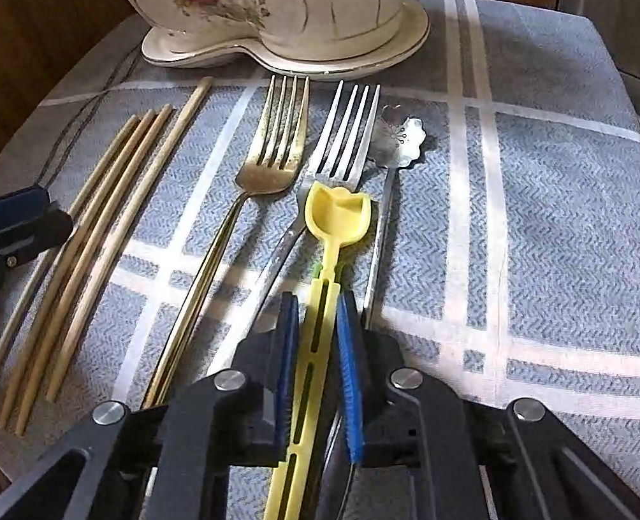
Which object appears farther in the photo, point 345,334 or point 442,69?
point 442,69

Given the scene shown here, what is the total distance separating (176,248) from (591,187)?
0.180 m

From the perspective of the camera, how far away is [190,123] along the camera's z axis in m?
0.196

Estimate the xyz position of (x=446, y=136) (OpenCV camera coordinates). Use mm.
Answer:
(57, -54, 162)

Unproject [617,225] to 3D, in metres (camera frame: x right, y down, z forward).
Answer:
(0.122, -0.010, 0.127)

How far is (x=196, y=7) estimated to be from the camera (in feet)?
0.544

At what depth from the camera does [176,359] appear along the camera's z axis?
13.2 cm

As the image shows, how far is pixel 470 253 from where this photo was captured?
0.135 meters

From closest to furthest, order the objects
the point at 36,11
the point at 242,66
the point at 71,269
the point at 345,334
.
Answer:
the point at 345,334, the point at 71,269, the point at 242,66, the point at 36,11

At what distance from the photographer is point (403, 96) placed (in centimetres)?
17.9

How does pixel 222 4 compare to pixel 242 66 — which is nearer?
pixel 222 4

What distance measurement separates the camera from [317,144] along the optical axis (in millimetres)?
172

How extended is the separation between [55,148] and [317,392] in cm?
23.2

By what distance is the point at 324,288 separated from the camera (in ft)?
0.436

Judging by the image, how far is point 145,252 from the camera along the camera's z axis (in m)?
0.160

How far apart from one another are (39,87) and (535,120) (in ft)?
1.546

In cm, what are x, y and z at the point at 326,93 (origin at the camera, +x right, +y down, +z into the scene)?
(0.3, -8.5, 18.9)

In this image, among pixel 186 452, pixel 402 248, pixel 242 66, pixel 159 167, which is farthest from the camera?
pixel 242 66

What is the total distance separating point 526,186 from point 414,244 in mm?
56

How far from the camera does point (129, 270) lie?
0.156m

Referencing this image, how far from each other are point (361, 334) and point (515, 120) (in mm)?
131

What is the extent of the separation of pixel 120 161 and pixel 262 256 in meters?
0.107

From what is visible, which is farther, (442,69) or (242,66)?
(242,66)
